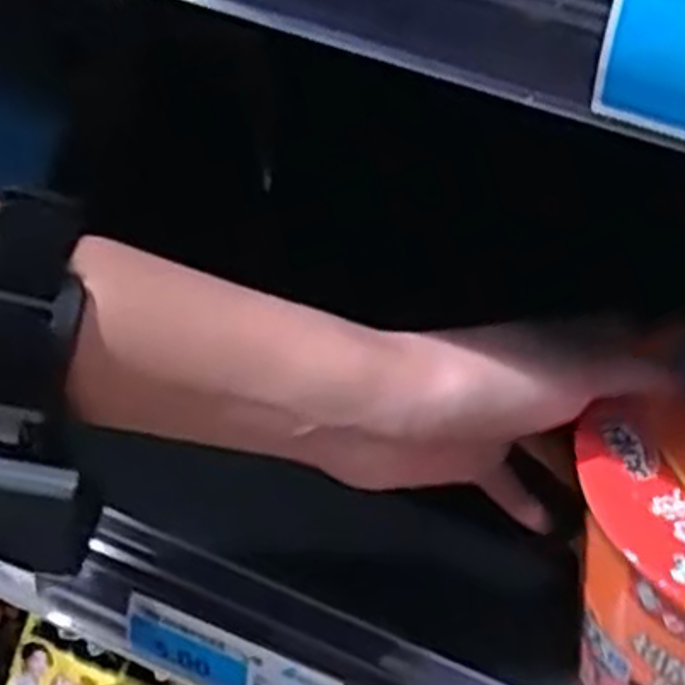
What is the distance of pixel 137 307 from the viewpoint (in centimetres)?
31.2

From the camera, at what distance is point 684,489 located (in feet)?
1.094

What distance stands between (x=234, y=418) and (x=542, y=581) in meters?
0.177

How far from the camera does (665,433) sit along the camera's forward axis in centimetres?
35.4

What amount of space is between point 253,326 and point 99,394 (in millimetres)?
48

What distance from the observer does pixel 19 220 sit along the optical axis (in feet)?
1.026

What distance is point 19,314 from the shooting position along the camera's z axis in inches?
11.89

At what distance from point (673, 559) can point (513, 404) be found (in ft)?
0.216

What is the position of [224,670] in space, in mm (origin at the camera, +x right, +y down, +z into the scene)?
(-47, 132, 443)

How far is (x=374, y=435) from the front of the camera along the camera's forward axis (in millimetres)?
325

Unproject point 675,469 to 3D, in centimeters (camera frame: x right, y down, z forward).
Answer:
(10.6, 4.0, 34.0)

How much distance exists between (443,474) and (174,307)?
0.109 meters

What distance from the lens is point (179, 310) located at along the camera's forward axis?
12.30 inches

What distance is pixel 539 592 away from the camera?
43.8cm

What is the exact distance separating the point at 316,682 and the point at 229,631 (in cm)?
4.1

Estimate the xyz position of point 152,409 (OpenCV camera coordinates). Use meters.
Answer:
(-0.054, 0.020, 0.323)

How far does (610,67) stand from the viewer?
21.1cm
